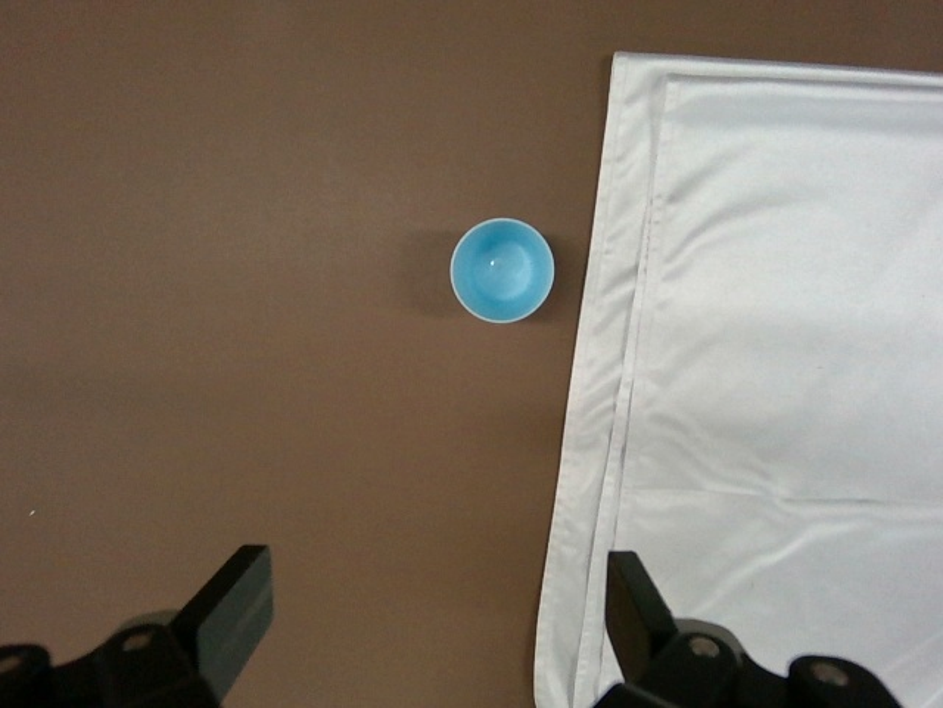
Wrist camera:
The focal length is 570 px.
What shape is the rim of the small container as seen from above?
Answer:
Round, like a circle.
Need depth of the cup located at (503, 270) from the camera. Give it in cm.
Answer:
50.2
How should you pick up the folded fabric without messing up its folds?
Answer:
Grip all the layers together near an edge and lift slowly, keeping it supported.
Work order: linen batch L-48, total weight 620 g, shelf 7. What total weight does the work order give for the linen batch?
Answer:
620 g
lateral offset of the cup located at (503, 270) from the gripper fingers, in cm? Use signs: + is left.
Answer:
-3.3
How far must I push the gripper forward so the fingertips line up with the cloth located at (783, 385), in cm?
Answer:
34.3
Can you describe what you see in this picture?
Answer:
A small light blue cup or bowl sits on a brown surface beside a folded white cloth, with two black gripper fingers at the bottom of the view.
